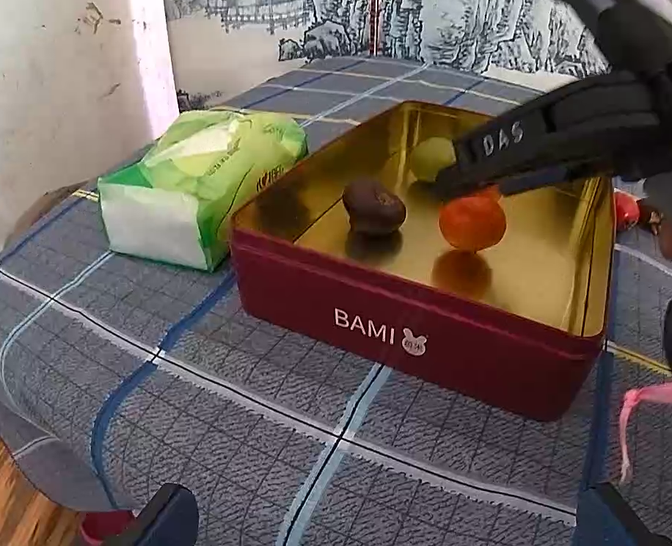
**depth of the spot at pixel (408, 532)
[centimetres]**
Roughly 13.9 cm.

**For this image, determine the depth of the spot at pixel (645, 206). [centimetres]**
Roughly 29.3 cm.

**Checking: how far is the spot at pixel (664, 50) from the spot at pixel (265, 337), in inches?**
Roughly 8.0 in.

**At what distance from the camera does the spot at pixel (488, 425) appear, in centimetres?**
Roughly 17.3 cm.

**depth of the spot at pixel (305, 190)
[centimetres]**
Roughly 27.2 cm.

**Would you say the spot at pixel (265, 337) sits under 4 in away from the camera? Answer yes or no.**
No.

